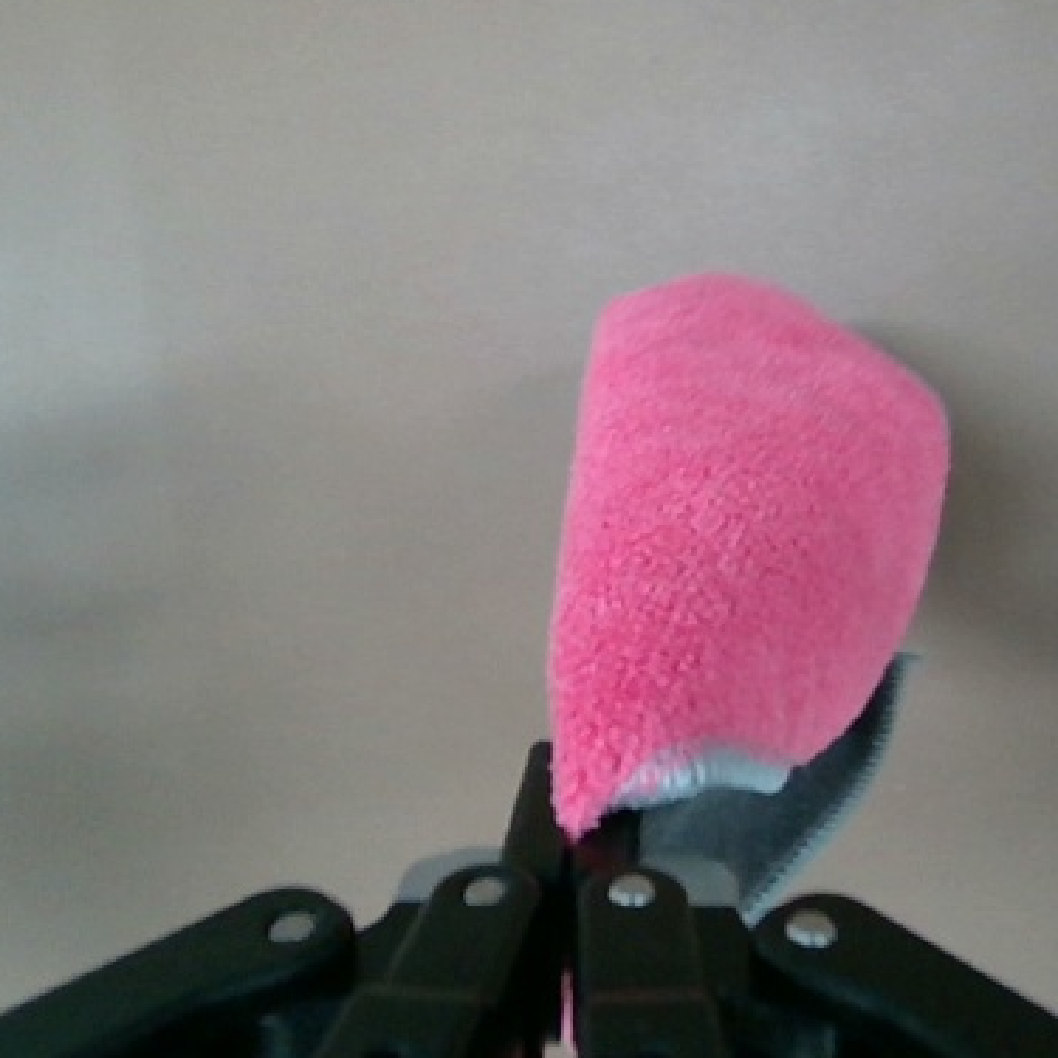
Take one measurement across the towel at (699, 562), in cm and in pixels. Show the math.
Real span ≈ 6.4 cm
Edges: (559, 542), (919, 595)
Apparent span = √((919 - 559)² + (595 - 542)²) = 364 px
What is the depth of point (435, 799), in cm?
56.1
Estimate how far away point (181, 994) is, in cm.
9.8
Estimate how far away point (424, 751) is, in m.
0.561
